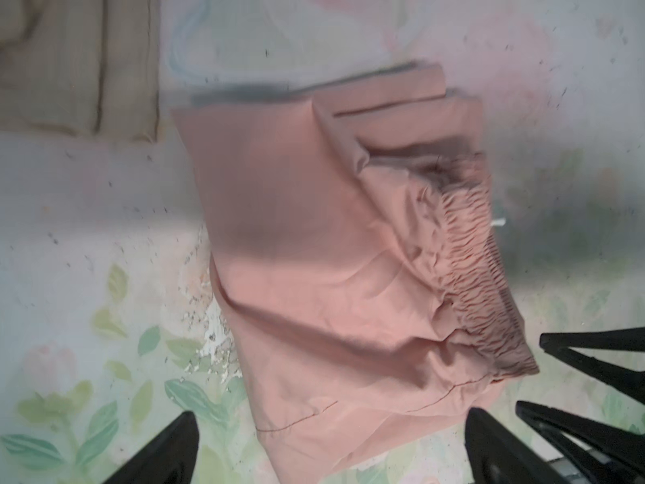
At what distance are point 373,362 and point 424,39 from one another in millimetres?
310

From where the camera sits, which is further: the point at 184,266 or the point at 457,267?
the point at 184,266

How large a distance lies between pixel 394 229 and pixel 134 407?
0.263m

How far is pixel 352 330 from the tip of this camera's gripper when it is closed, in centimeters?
12.2

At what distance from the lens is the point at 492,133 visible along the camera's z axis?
31.0 centimetres

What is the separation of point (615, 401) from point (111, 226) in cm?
61.4

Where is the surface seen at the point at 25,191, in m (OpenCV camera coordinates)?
(-0.235, -0.037, 0.226)

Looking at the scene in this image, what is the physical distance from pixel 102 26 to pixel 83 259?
0.583 feet

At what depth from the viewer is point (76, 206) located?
232mm

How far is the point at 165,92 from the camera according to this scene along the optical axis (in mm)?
248

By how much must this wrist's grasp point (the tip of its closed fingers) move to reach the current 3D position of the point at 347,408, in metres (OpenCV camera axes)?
(0.019, 0.072, 0.126)

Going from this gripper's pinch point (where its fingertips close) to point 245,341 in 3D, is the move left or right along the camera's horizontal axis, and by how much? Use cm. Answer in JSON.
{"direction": "left", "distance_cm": 6.1}

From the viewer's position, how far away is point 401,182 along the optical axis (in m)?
0.191

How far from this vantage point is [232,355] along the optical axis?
24.9cm

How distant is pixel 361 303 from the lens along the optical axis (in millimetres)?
207

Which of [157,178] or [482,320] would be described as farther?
[157,178]

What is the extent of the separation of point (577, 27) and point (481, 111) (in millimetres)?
195

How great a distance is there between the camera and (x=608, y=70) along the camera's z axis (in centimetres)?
34.7

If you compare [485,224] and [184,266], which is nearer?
[485,224]

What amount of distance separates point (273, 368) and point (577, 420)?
206 mm

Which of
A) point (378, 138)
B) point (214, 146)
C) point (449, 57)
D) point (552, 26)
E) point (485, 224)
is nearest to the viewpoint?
point (485, 224)

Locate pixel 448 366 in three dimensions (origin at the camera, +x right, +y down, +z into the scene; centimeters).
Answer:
(9.7, 9.0, 19.9)

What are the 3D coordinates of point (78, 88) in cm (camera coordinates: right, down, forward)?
(-19.4, -11.4, 23.3)

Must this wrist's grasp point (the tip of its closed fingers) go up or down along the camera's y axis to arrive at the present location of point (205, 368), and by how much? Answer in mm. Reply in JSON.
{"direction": "down", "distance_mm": 50}

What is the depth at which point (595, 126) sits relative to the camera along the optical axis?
340 millimetres

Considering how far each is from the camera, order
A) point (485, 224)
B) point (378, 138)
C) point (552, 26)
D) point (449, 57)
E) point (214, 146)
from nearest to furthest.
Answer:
point (485, 224), point (214, 146), point (378, 138), point (449, 57), point (552, 26)

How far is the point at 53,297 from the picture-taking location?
227 mm
